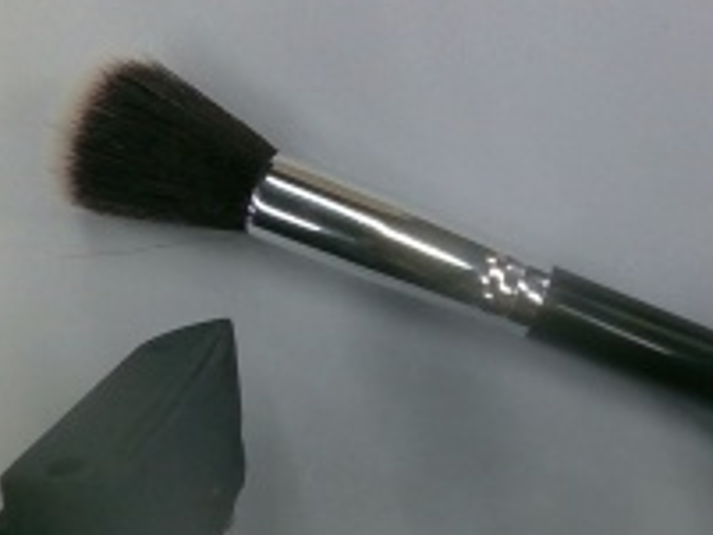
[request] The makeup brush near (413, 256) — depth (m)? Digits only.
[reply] 0.115
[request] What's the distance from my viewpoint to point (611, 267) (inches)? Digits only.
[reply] 4.7
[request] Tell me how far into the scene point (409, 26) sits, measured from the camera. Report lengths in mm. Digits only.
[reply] 126
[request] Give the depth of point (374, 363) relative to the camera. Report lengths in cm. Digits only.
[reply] 12.6
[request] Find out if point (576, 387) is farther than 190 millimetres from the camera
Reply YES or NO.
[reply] NO.
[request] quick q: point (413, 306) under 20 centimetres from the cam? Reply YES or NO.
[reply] YES.
